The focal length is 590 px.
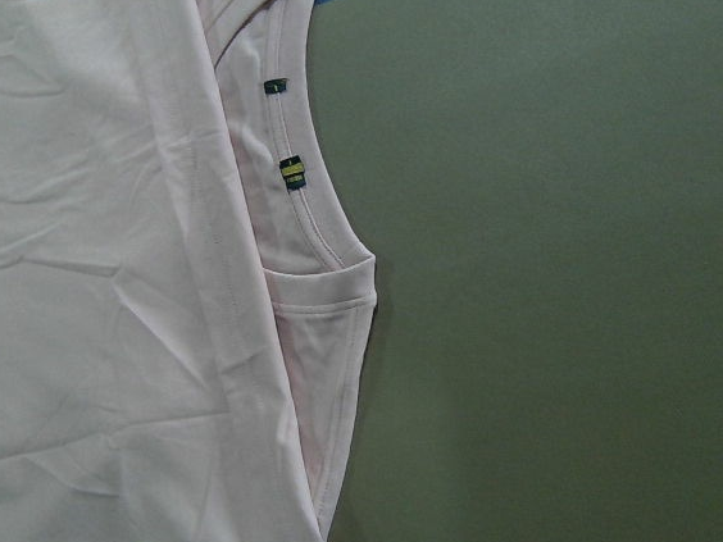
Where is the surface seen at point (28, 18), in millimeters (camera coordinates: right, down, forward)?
(-210, -159, 371)

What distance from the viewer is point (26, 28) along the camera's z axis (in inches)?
14.60

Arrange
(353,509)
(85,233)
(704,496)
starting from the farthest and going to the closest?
(85,233), (353,509), (704,496)

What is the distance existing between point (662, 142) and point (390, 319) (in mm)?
150

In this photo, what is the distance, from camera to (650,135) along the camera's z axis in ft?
0.89

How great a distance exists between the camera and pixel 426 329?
0.29 metres

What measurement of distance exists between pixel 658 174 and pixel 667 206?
0.60 inches

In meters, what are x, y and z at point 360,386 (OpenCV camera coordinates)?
(0.000, 0.058, 0.299)

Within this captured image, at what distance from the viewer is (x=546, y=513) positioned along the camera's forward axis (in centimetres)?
27.0

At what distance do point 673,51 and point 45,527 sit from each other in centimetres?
41.5

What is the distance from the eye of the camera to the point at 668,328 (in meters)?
0.26

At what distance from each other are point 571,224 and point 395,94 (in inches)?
4.33

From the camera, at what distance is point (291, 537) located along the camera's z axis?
299 millimetres

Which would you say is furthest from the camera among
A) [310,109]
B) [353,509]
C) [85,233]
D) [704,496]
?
[85,233]

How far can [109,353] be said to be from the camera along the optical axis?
13.30 inches

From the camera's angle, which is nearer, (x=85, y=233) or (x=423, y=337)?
(x=423, y=337)

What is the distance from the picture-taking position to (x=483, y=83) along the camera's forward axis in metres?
0.29

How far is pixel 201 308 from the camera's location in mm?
323

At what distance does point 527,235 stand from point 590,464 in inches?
4.25

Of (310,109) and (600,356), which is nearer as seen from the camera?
(600,356)

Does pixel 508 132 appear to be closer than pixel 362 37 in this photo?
Yes

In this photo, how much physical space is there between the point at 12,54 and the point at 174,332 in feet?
0.70

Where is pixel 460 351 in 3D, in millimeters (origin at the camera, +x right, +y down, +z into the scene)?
(48, 39, 287)
